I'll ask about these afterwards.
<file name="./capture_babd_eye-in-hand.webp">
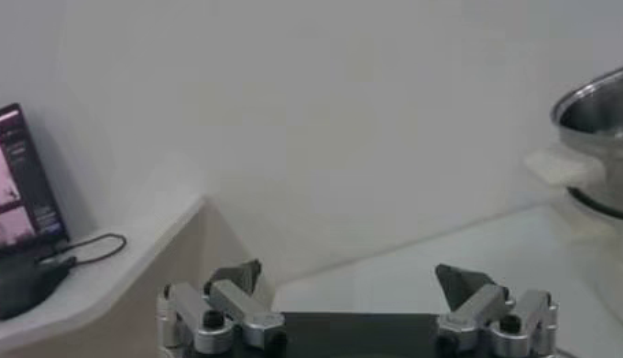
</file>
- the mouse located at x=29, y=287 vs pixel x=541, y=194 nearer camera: The mouse located at x=29, y=287
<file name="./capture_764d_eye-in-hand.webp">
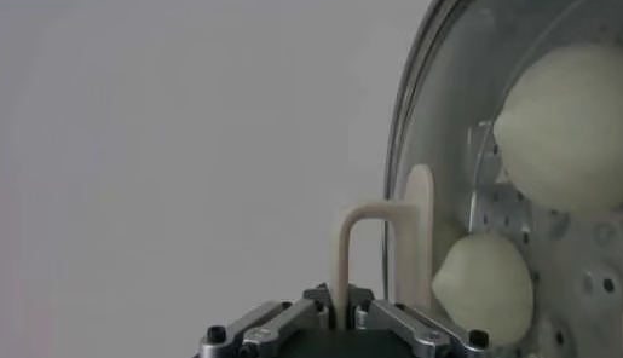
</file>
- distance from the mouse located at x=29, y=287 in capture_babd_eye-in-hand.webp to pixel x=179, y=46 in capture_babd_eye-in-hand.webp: 0.40 m
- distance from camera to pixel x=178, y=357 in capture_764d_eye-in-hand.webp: 0.46 m
